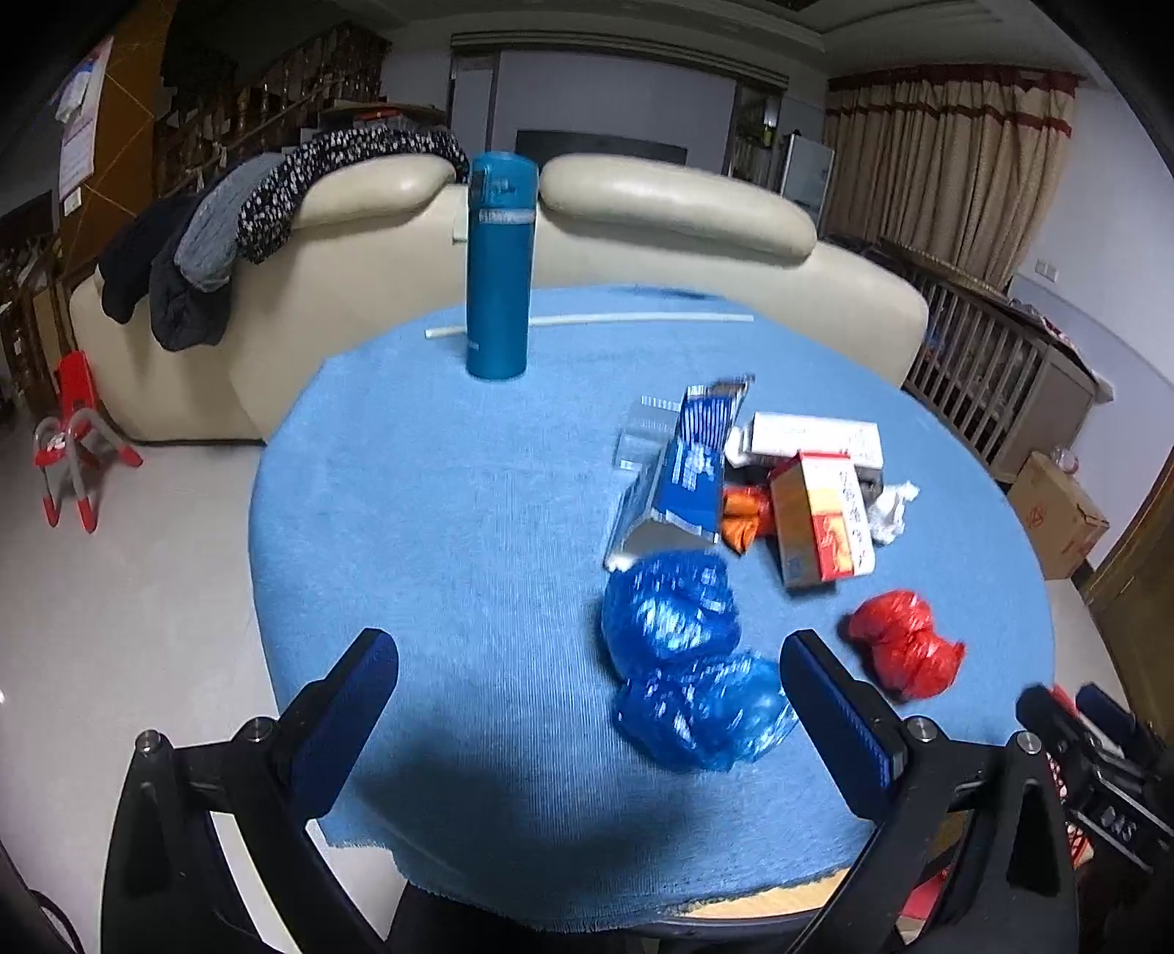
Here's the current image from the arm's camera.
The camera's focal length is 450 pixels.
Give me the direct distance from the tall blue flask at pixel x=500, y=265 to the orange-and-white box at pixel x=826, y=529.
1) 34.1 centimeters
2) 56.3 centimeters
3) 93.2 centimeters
1
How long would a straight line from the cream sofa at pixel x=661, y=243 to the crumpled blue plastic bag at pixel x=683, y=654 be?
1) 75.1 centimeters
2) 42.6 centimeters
1
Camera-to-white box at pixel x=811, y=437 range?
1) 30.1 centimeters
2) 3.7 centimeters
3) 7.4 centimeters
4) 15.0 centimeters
1
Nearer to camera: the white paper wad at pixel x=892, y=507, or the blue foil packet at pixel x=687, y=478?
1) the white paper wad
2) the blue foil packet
2
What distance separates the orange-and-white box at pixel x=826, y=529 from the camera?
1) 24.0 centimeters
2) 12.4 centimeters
1
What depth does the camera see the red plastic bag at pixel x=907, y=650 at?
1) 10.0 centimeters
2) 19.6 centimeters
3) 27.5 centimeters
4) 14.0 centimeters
2
